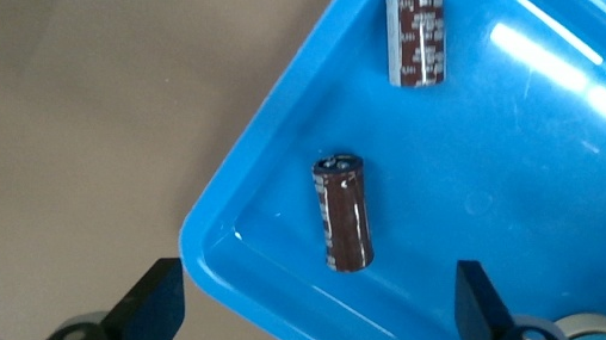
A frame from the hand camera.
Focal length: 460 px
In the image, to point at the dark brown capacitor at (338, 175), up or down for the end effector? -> Move up in the image.
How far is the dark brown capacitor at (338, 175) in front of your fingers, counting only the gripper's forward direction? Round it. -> Approx. 8 centimeters.
